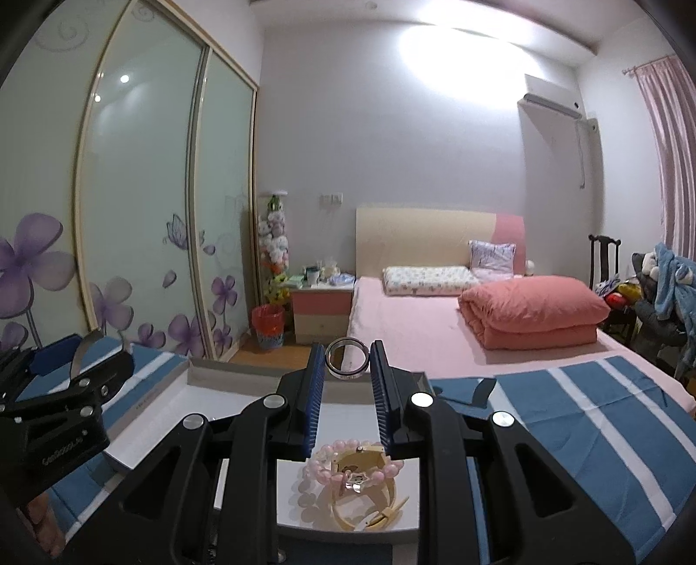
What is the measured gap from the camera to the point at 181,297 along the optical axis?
129.2 centimetres

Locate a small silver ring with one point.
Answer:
(346, 364)

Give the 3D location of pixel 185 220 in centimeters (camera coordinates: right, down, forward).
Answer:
(-92.2, -35.0, 129.7)

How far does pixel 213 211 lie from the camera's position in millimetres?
1553

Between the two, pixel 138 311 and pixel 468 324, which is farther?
pixel 468 324

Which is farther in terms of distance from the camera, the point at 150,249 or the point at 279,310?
the point at 279,310

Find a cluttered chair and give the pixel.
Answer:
(653, 296)

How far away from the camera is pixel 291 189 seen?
2106mm

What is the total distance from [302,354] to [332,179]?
1381mm

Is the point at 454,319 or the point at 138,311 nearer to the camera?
the point at 138,311

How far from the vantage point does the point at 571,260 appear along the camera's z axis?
197.3 centimetres

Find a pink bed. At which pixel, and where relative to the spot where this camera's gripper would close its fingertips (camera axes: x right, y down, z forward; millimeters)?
[435, 313], offset (477, 134, 1273)

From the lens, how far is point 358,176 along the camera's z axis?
6.704 feet

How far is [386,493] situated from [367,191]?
6.918 feet

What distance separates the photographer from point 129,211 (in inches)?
33.96

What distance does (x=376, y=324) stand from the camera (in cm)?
130.6

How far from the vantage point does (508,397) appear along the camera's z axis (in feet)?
0.918

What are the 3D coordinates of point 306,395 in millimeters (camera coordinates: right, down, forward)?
(-13, 36, 80)

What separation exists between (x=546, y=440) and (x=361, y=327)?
1.081 metres

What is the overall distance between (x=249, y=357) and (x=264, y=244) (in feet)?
2.847

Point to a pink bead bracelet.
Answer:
[392,472]

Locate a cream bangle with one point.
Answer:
(383, 513)
